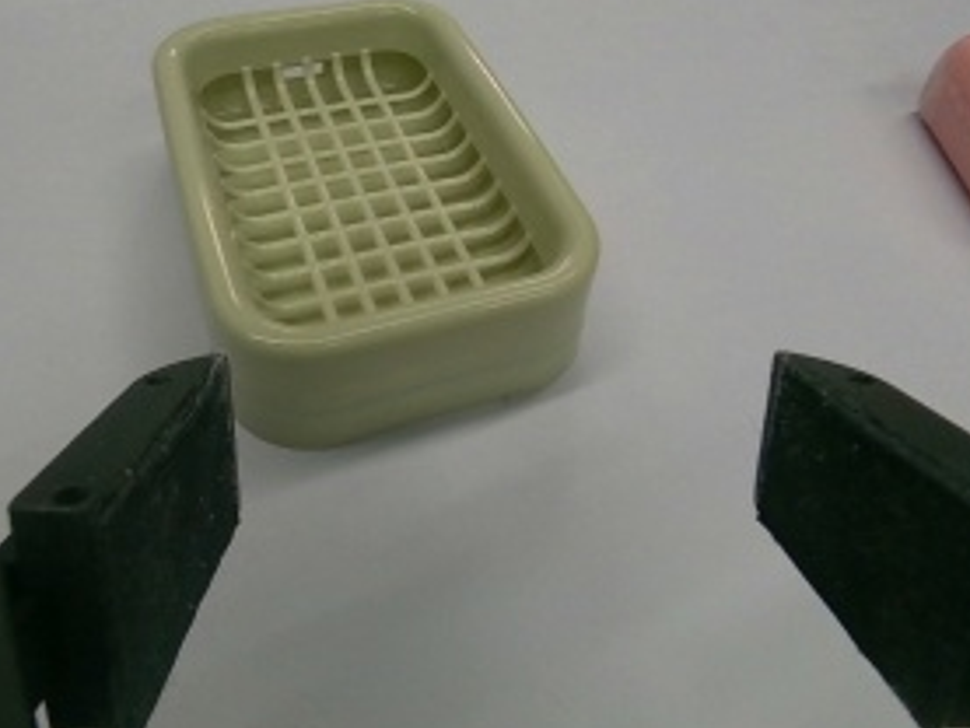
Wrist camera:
[request] Am I right that the soap dish at [390, 229] is wider than 200 mm? Write 1 for yes and 0 for no.
[reply] 0
[request] Estimate the distance from the camera to the soap dish at [390, 229].
[reply] ~188 mm
